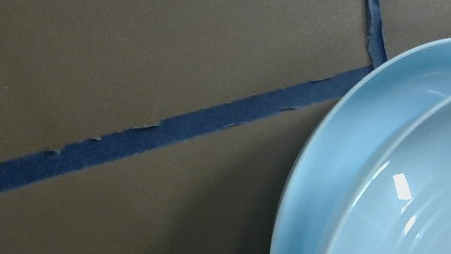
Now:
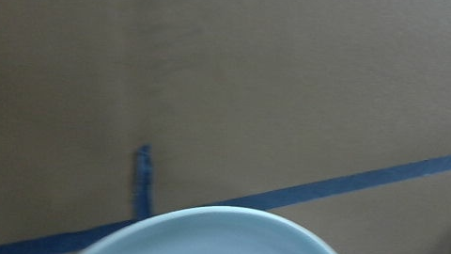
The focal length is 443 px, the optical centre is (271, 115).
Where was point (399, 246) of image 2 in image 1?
out of view
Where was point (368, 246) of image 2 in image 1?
out of view
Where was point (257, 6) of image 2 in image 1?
out of view
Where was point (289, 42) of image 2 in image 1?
out of view
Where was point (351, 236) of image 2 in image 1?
out of view
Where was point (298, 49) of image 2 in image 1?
out of view
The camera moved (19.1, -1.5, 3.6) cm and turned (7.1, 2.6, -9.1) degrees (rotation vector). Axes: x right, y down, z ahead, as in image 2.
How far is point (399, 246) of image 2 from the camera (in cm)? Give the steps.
Match in image 1: out of view, so can't triangulate
Depth by eye ≈ 27.4 cm
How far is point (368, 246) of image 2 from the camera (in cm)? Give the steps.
Match in image 1: out of view, so can't triangulate
Depth by eye ≈ 26.5 cm
